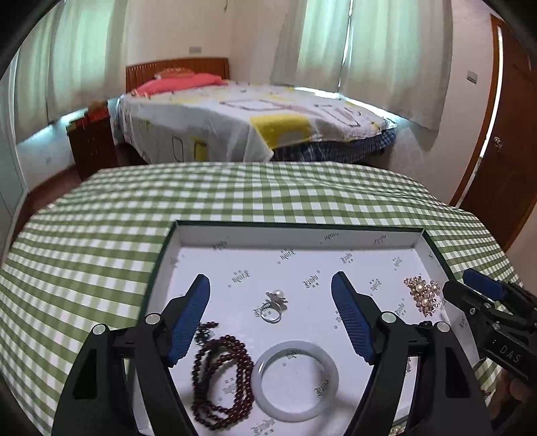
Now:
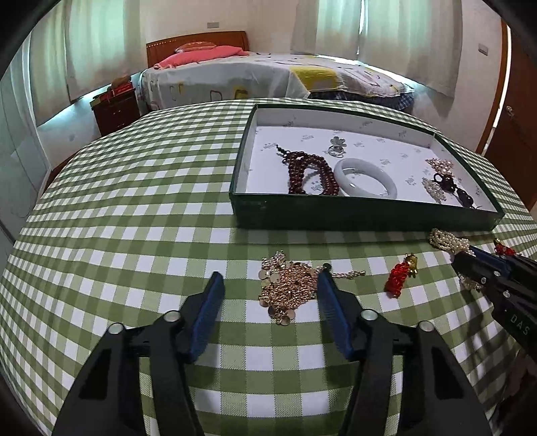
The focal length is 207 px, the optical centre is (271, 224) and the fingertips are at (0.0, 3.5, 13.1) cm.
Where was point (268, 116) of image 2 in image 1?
[193, 236]
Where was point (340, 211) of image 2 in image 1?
out of view
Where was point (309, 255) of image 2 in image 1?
out of view
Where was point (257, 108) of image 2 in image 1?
[177, 225]
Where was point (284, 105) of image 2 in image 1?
[212, 222]
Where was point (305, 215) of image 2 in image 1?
out of view
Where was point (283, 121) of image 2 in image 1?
[213, 241]
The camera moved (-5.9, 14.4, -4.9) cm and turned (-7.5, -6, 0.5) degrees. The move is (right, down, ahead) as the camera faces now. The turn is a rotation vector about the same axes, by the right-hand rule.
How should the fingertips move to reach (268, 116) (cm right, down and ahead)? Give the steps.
Match in image 1: (193, 236)
Lens distortion: too large to triangulate
Estimated depth ≈ 27.6 cm
Right of the camera ≈ -0.4 cm
Down from the camera ≈ -16.0 cm
Offset = (right, down, depth) - fingertips = (-0.4, -16.0, 27.6) - (0.0, 3.5, 13.1) = (-0.4, -19.5, 14.5) cm
If I closed now, would that point be between the fingertips? no
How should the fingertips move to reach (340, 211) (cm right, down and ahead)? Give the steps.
Match in image 1: out of view, so can't triangulate
Estimated depth ≈ 13.6 cm
Right of the camera ≈ 4.7 cm
Down from the camera ≈ -0.9 cm
Offset = (right, down, depth) - fingertips = (4.7, -0.9, 13.6) - (0.0, 3.5, 13.1) = (4.7, -4.4, 0.5) cm
If I closed now, would that point be between the fingertips? no
